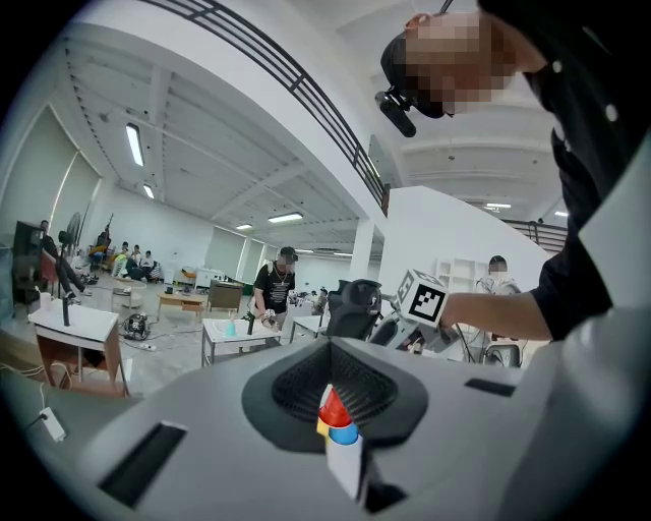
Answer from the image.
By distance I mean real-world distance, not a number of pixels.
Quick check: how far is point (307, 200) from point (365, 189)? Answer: ~3.9ft.
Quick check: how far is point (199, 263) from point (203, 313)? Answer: ~8.6ft.
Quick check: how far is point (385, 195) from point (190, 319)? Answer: ~17.4ft.
